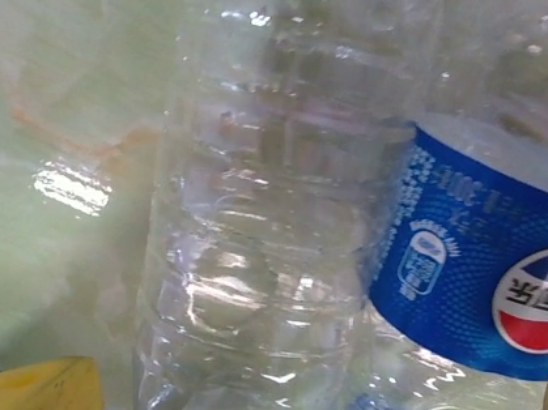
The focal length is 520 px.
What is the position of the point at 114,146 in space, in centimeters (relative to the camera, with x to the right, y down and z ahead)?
(-4.2, -1.5, 13.9)

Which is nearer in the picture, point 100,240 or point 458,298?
point 458,298

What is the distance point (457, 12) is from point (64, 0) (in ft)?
0.33

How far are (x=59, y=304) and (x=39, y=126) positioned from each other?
51mm

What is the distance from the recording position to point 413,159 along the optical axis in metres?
0.11

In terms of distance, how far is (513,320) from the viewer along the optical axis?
101 millimetres

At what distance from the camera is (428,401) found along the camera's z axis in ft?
0.39

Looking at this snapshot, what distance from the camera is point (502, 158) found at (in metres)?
0.10

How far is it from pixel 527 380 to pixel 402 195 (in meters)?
0.05

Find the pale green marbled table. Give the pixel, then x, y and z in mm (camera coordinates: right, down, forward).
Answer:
(3,76), at (-67, -32, 133)

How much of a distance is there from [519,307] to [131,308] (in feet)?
0.35

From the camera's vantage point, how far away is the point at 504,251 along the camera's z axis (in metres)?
0.10

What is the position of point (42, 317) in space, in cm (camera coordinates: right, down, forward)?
(-6.6, 3.2, 15.3)

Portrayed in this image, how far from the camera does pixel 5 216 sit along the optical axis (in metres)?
0.14

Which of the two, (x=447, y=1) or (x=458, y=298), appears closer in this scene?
(x=458, y=298)

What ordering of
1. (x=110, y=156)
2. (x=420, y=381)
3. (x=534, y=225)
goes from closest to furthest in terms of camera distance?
(x=534, y=225) → (x=420, y=381) → (x=110, y=156)

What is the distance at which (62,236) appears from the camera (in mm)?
146

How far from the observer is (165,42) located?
13.2 cm
